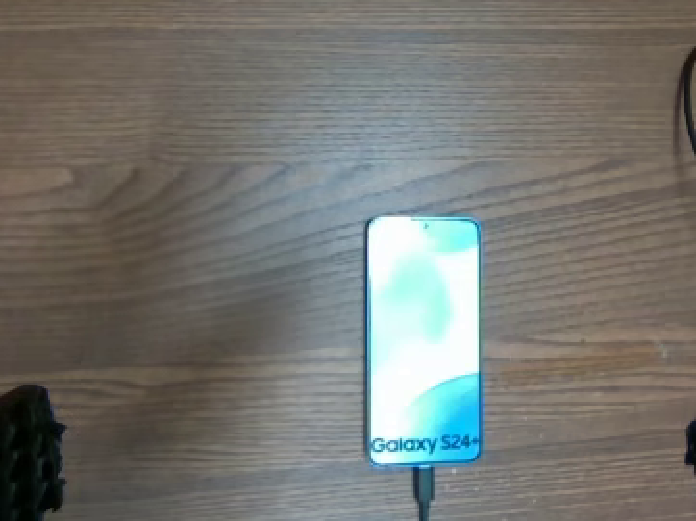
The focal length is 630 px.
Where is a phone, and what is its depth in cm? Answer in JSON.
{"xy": [423, 248], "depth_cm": 40.7}
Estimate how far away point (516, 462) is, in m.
0.416
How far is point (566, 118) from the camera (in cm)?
44.1
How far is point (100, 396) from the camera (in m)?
0.377
